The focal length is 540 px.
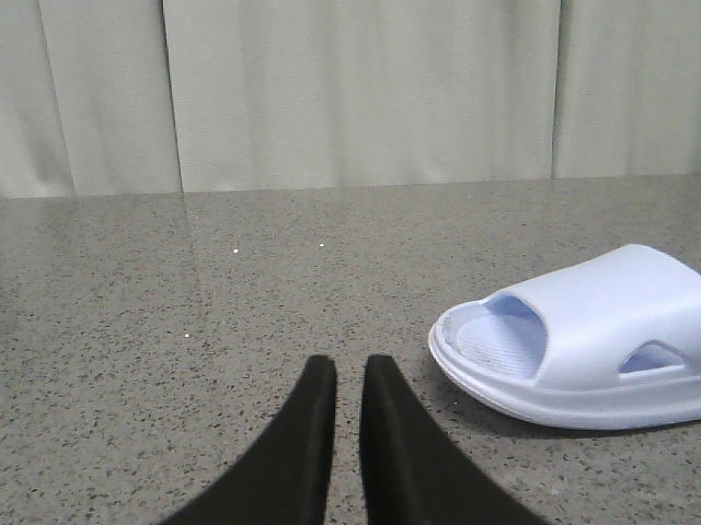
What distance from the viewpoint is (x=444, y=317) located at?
27.6 centimetres

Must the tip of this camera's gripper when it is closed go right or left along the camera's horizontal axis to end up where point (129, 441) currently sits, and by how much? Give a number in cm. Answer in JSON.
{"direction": "left", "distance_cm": 9.9}

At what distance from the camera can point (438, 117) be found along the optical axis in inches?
24.45

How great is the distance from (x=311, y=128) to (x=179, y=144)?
0.149m

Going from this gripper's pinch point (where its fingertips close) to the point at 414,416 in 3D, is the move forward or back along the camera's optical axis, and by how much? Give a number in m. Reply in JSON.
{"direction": "back", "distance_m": 0.029}

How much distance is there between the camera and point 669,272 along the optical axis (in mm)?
257

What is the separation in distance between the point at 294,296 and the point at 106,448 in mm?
158

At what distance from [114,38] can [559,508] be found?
0.571 m

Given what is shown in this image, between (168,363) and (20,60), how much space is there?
436mm

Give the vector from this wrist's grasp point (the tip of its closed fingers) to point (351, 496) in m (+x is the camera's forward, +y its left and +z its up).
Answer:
(0.095, 0.000, -0.066)

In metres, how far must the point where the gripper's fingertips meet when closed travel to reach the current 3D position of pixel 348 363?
0.182

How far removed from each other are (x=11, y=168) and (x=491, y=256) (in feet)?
1.724

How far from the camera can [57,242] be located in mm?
483

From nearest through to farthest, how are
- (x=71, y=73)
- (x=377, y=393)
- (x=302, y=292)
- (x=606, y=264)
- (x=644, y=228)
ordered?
(x=377, y=393) < (x=606, y=264) < (x=302, y=292) < (x=644, y=228) < (x=71, y=73)

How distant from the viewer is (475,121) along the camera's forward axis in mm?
622

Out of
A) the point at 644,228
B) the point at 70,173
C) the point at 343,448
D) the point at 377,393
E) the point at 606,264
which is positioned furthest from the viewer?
the point at 70,173

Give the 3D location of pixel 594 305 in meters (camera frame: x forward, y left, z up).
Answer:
(0.251, -0.112, -0.030)

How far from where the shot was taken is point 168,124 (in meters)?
0.598

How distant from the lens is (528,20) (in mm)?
588

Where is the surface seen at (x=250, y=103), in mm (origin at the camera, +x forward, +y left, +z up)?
(593, 111, 151)

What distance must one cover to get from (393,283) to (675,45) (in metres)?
0.490

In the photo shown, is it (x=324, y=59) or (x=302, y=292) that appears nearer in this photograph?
(x=302, y=292)

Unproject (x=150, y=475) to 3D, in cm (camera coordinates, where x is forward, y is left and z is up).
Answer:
(22.5, 8.3, -9.7)

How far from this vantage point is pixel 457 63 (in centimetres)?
59.9

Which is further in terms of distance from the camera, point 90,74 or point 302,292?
point 90,74

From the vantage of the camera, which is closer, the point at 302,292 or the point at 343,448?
the point at 343,448

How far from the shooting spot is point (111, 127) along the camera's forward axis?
593 mm
